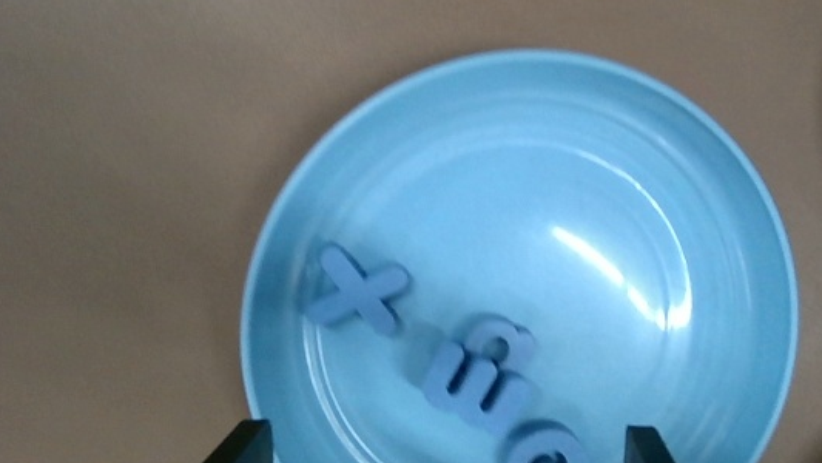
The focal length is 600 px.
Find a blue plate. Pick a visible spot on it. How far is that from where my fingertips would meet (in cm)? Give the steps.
Where the fingertips would meet: pixel (450, 453), depth ≈ 16.4 cm
Blue plate: pixel (549, 190), depth ≈ 22.4 cm
Forward = object depth - fingertip depth = 22.4 - 16.4 = 6.0 cm
Right of the fingertips ≈ 3.4 cm
Down from the fingertips ≈ -7.6 cm
Total distance = sqrt(forward^2 + right^2 + down^2) = sqrt(6.0^2 + 3.4^2 + (-7.6)^2) = 10.3 cm
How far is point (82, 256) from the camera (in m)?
0.210
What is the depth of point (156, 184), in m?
0.211
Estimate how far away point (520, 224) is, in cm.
22.4
